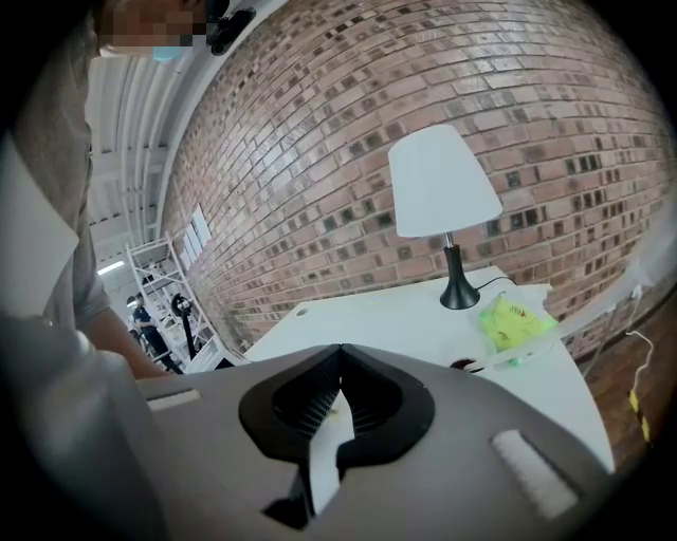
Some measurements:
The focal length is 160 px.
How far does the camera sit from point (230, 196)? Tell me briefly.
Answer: 0.736 m from the camera.
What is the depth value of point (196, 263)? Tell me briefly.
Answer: It's about 1.300 m away.
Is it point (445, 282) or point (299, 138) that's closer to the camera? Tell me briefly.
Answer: Point (445, 282) sits closer.
